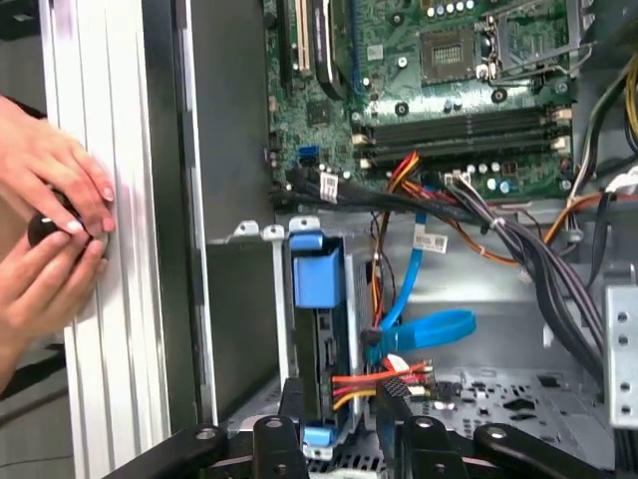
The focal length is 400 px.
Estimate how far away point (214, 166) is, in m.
0.261
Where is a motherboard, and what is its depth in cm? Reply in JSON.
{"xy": [462, 84], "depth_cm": 31.4}
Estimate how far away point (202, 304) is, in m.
0.219
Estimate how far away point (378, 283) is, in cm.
28.8
